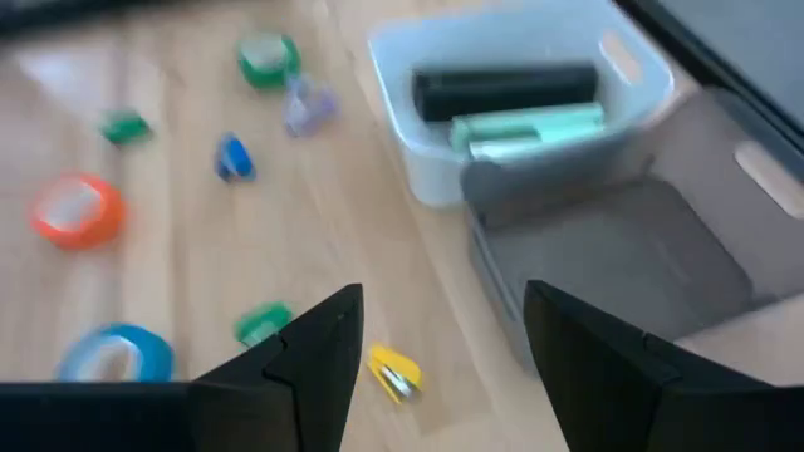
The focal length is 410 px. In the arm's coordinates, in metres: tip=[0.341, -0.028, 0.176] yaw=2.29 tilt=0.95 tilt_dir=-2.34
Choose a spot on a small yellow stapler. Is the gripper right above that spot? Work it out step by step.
Small yellow stapler: pixel (397, 372)
Going straight down, the gripper lands at: (451, 412)
Gap right in the picture ≈ -0.033 m
Gap up in the picture ≈ 0.022 m
Picture right, in the arm's axes = (cos(yaw), sin(yaw)) = (cos(2.29), sin(2.29)) = (-0.659, 0.752)
Picture up, in the arm's axes = (-sin(yaw), cos(yaw)) = (-0.752, -0.659)
Move = gap right × picture right + gap up × picture up = -0.033 × (-0.659, 0.752) + 0.022 × (-0.752, -0.659) = (0.005, -0.039) m
Goal = tip + move = (0.341, -0.028) + (0.005, -0.039) = (0.346, -0.067) m
Distance to move = √(0.005² + (-0.039)²) = 0.039 m
Lined up (within 0.02 m)? 0.039 ≥ 0.02, so no
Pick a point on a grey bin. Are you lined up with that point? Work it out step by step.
Grey bin: pixel (632, 219)
Going straight down, the gripper lands at: (451, 412)
Gap right in the picture ≈ 0.147 m
Gap up in the picture ≈ 0.134 m
Picture right, in the arm's axes = (cos(yaw), sin(yaw)) = (cos(2.29), sin(2.29)) = (-0.659, 0.752)
Picture up, in the arm's axes = (-sin(yaw), cos(yaw)) = (-0.752, -0.659)
Move = gap right × picture right + gap up × picture up = 0.147 × (-0.659, 0.752) + 0.134 × (-0.752, -0.659) = (-0.198, 0.022) m
Goal = tip + move = (0.341, -0.028) + (-0.198, 0.022) = (0.143, -0.006) m
Distance to move = √((-0.198)² + 0.022²) = 0.199 m
Lined up (within 0.02 m)? 0.199 ≥ 0.02, so no
